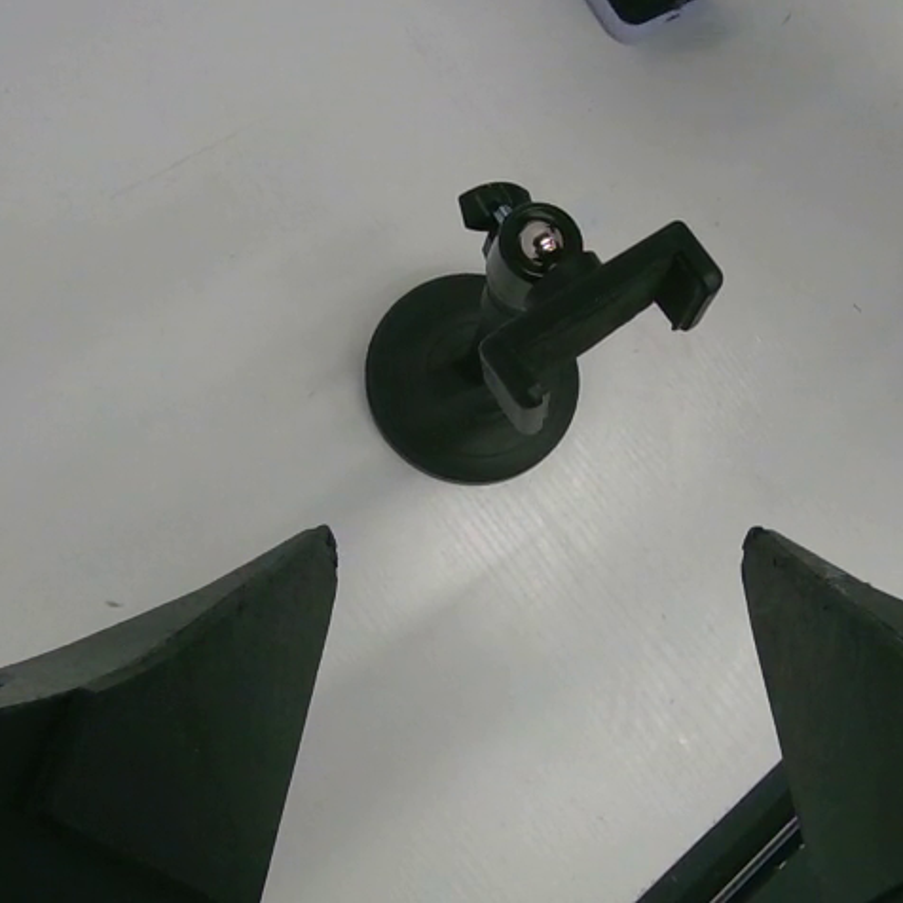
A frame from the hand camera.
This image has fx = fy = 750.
the phone forward separation from the gripper tips along the gripper's axis (m): 0.40
side offset from the jaws to the phone (m; use signs: + is right): 0.05
